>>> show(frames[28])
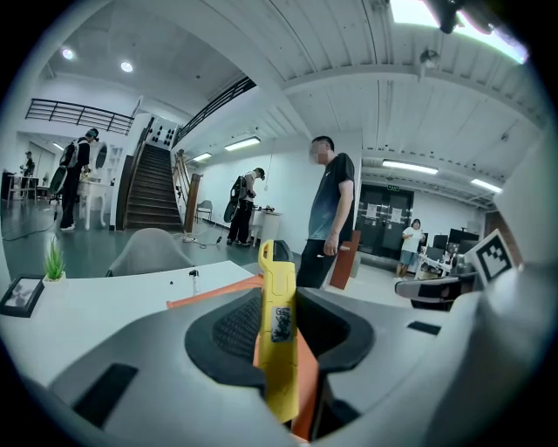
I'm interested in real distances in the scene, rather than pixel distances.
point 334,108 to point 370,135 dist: 1.00 meters
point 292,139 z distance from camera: 2.80 meters
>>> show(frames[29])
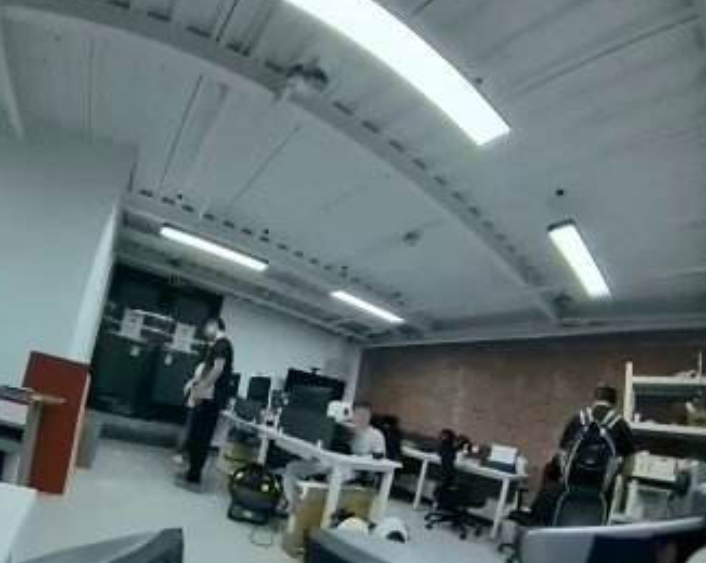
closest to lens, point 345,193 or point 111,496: Point 111,496
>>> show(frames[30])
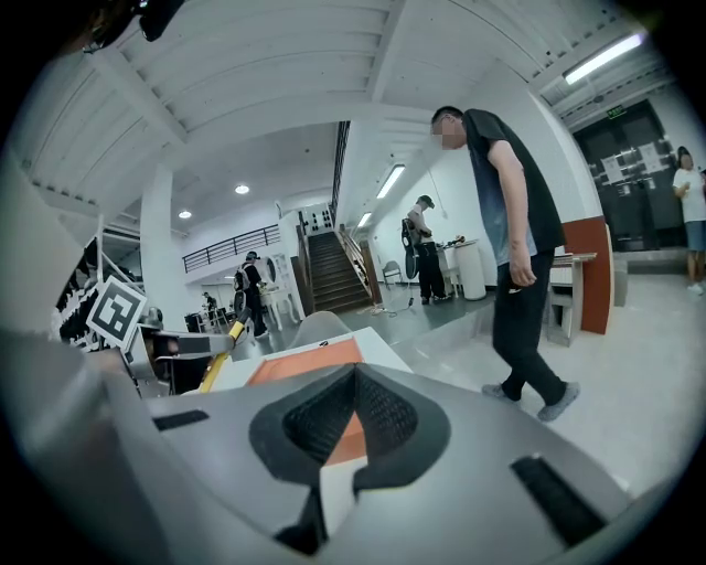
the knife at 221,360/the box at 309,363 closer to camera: The knife
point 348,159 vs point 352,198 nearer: Point 348,159
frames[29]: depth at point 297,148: 2.59 meters
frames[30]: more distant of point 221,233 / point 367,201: Point 221,233
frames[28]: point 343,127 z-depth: 2.10 meters
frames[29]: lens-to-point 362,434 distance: 2.51 meters
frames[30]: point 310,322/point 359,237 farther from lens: Point 359,237
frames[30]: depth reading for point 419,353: 1.56 meters
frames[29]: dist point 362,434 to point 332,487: 0.63 meters
